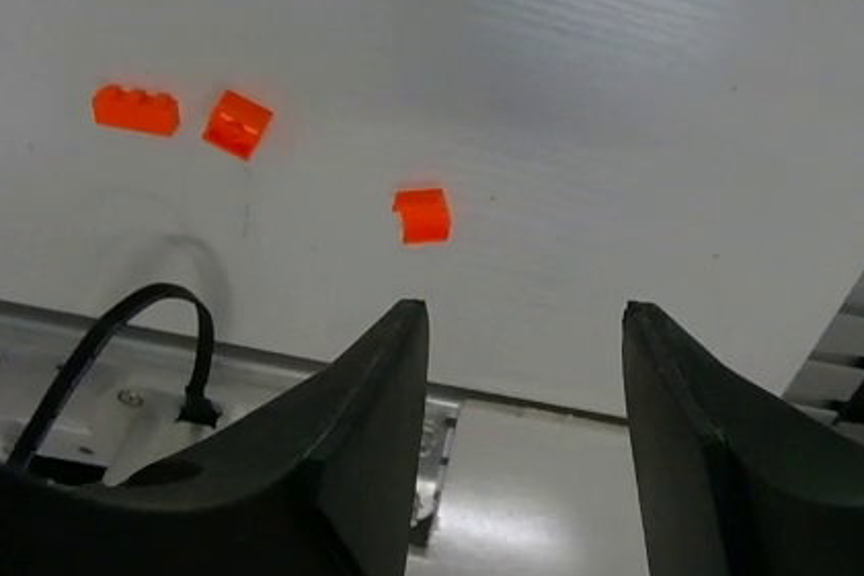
Query: An arm moving in from the image's right side grabs the first object it reaches horizontally. Which is it, the small orange lego near column 239, row 121 or the tiny orange plastic brick near column 425, row 210?
Result: the tiny orange plastic brick
Query: Which direction, right or left, must x grow across the image so that the small orange lego near column 239, row 121 gets a larger x than the tiny orange plastic brick near column 425, row 210?
Result: left
